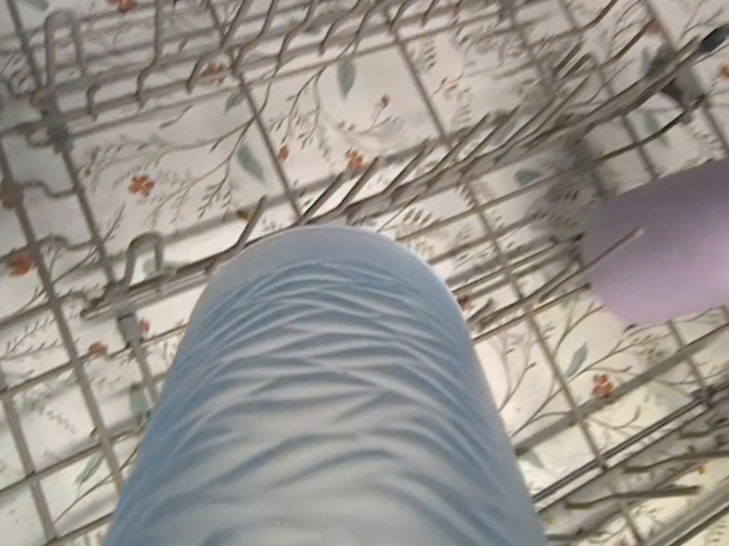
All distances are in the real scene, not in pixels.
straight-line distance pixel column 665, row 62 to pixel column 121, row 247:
0.357 m
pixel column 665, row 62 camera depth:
0.419 m
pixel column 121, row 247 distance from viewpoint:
0.361 m
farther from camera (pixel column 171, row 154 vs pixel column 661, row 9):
pixel column 661, row 9
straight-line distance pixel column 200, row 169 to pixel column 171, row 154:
0.020 m
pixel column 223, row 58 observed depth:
0.418 m
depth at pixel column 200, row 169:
0.389 m
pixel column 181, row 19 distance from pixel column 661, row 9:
0.393 m
